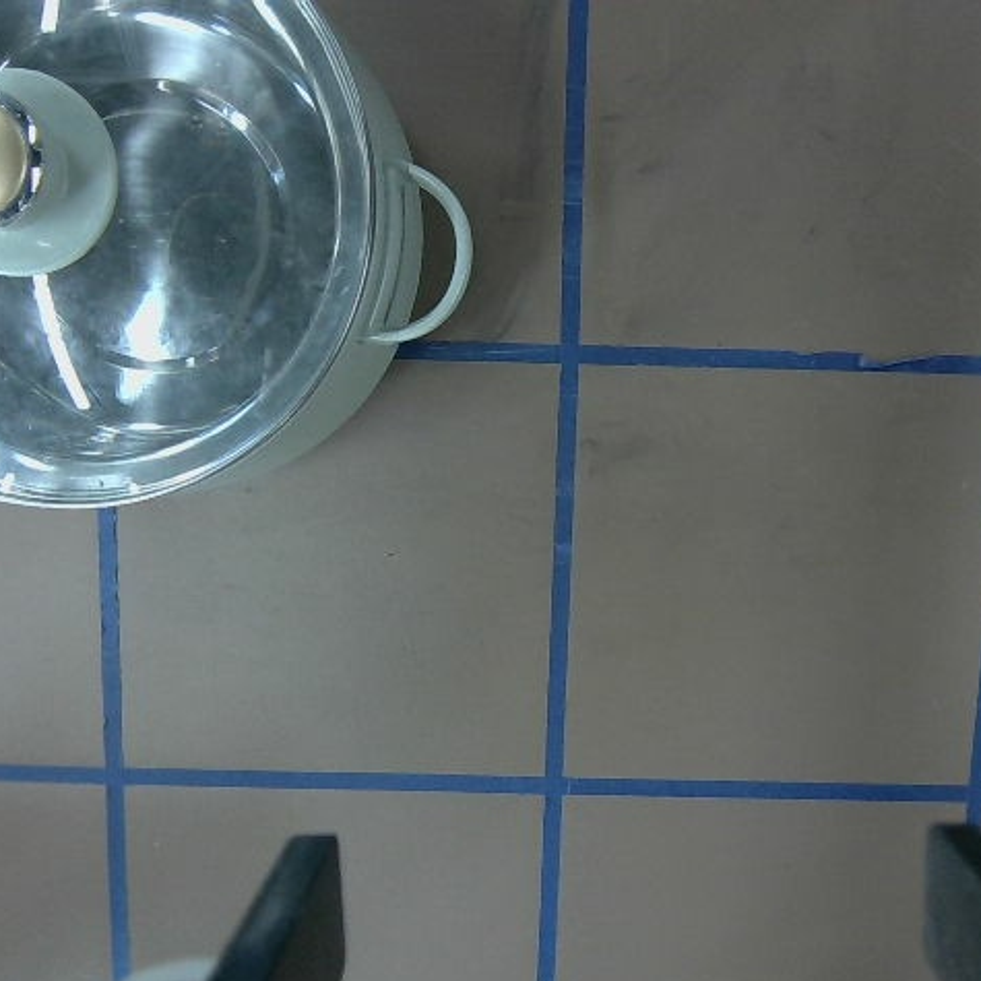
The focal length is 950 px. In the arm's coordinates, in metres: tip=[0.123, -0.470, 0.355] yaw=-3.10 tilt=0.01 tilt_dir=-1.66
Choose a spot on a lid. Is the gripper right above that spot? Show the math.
Lid: pixel (139, 288)
Spot straight below the gripper: (578, 550)
Error right in the image ~ -0.184 m
Error up in the image ~ 0.128 m
Image right, in the arm's axes = (cos(yaw), sin(yaw)) = (cos(-3.10), sin(-3.10)) = (-0.999, -0.042)
Image up, in the arm's axes = (-sin(yaw), cos(yaw)) = (0.042, -0.999)
Move = error right * image right + error up * image up = -0.184 * (-0.999, -0.042) + 0.128 * (0.042, -0.999) = (0.189, -0.120) m
New position = tip + move = (0.123, -0.470) + (0.189, -0.120) = (0.312, -0.590) m
Distance to move = sqrt(0.189**2 + (-0.120)**2) = 0.224 m
Lined up (within 0.02 m)? 0.224 >= 0.02, so no
